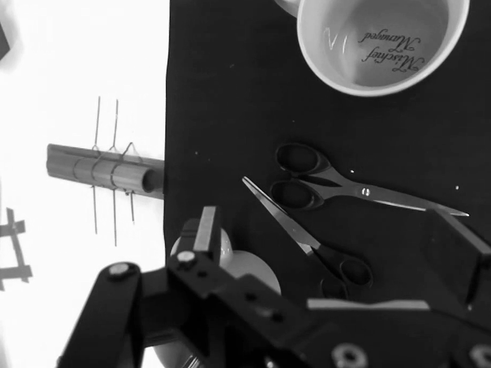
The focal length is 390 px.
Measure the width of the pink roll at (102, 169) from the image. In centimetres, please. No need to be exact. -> 4 centimetres
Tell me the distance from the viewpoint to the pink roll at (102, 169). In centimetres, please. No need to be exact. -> 43 centimetres
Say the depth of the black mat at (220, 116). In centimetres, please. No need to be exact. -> 38 centimetres
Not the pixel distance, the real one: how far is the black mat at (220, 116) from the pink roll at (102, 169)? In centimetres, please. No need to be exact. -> 15 centimetres
